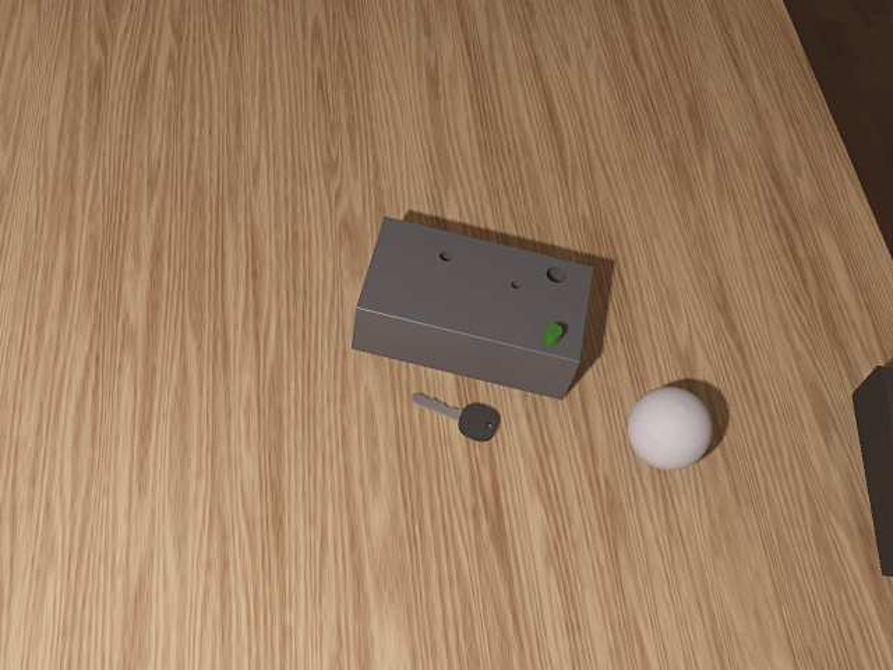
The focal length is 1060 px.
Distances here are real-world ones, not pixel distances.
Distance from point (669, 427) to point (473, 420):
10.0cm
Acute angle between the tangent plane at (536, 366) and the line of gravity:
0 deg
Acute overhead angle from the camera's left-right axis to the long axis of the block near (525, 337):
11 deg
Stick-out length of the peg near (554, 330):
0.9cm
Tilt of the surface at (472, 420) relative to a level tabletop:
0 deg
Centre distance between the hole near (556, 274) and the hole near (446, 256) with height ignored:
6.0cm
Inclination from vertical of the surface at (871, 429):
0 deg
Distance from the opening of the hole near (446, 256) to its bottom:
0.7cm
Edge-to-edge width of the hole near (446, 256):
0.7cm
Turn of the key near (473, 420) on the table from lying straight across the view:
20 deg
